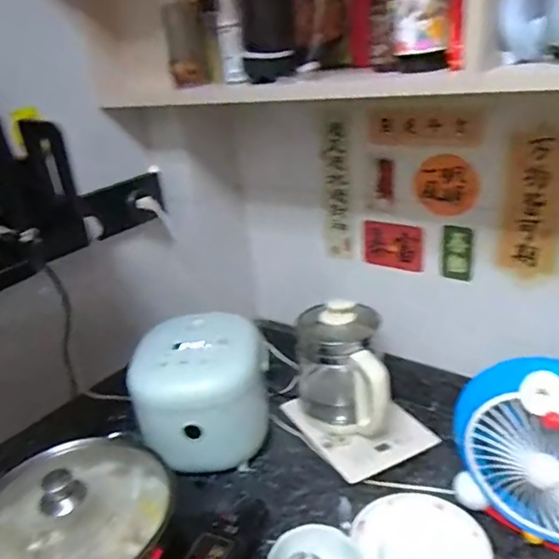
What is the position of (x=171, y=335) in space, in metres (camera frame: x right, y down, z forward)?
(-0.185, 0.097, 0.896)

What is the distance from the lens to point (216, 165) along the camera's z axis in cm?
101.2

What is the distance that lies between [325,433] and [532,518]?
1.050ft

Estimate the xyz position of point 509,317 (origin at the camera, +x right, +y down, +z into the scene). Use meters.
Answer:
(0.347, 0.059, 0.842)

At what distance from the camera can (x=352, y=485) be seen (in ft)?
2.66

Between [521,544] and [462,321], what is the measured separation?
32.7 cm

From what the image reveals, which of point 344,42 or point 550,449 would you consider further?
point 344,42

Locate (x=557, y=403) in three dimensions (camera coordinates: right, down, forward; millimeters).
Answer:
(317, 144, 633)

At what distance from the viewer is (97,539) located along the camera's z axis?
66.9 centimetres

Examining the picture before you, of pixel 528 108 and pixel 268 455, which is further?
pixel 268 455

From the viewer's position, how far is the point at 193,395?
2.647ft

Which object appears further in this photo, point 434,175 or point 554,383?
point 434,175

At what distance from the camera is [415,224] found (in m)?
0.88

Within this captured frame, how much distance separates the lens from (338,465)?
83.7cm

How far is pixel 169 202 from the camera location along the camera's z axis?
1.01m

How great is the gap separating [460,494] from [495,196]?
0.43 metres

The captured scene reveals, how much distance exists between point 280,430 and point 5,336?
2.032 feet

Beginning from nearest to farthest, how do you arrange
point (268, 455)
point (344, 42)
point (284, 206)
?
point (344, 42), point (268, 455), point (284, 206)

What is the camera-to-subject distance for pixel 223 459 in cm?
84.2

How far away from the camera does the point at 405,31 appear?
1.972 ft

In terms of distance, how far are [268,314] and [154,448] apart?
0.47m

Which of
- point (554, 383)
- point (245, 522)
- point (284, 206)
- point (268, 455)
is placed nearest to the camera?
point (554, 383)

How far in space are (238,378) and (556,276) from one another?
1.568 feet
